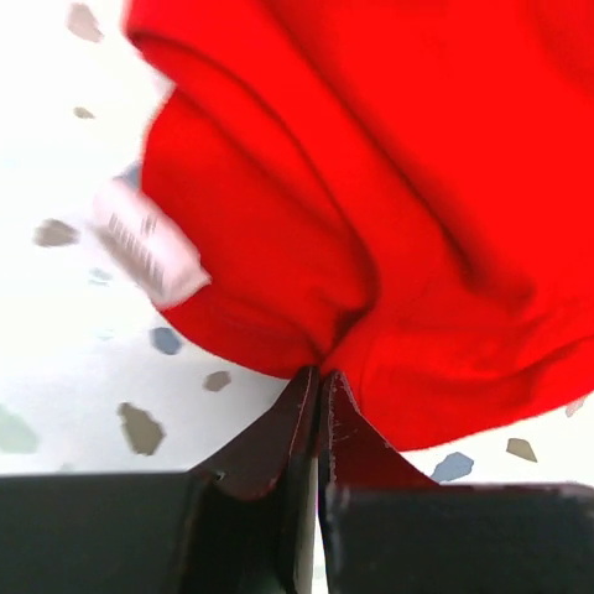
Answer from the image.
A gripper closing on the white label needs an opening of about 1.8 cm.
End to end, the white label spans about 3.7 cm.
